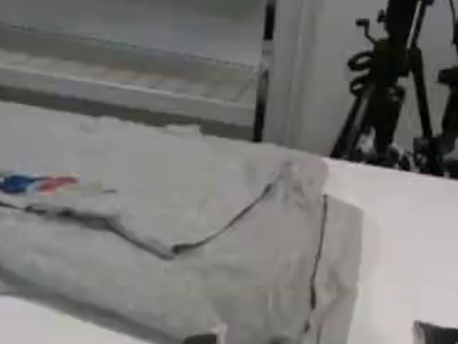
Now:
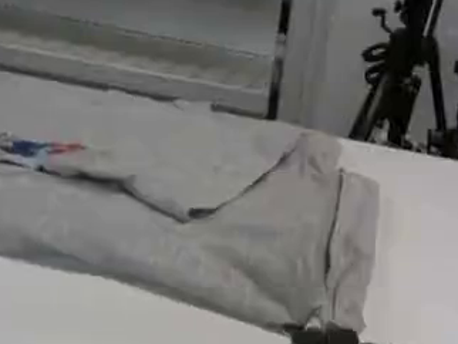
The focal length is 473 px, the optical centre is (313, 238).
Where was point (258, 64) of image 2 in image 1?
[244, 75]
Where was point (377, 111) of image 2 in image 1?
[363, 120]
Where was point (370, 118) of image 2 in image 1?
[356, 128]
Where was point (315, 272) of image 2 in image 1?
[299, 310]
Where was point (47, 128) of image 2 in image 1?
[35, 161]
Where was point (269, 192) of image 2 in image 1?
[254, 223]
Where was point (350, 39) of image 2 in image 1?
[336, 47]
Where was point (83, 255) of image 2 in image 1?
[72, 299]
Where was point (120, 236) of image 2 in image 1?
[108, 277]
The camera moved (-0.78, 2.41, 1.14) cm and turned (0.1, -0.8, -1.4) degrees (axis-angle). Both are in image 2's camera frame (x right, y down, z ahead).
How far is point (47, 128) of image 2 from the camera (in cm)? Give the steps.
Match in image 1: (35, 161)
Lens distortion: small
With the camera's turn undone = (35, 161) rotated by (-0.1, 0.8, 1.4) degrees = (46, 156)
Parallax in y = 156 - 128 = 28 px
Pixels from centre = 156 - 238 = -82 px
Depth = (focal length * move down - pixels from centre * move ahead) / parallax = (473 * 2.41 - (-82) * 1.14) / 28 = (1139.93 - (-93.48)) / 28 = 1233.41 / 28 = 44.1 cm
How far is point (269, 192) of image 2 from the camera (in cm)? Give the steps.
Match in image 1: (254, 223)
Lens distortion: small
With the camera's turn undone = (254, 223) rotated by (-0.1, 0.8, 1.4) degrees = (261, 222)
Parallax in y = 222 - 192 = 30 px
Pixels from centre = 222 - 238 = -16 px
Depth = (focal length * move down - pixels from centre * move ahead) / parallax = (473 * 2.41 - (-16) * 1.14) / 30 = (1139.93 - (-18.24)) / 30 = 1158.17 / 30 = 38.6 cm
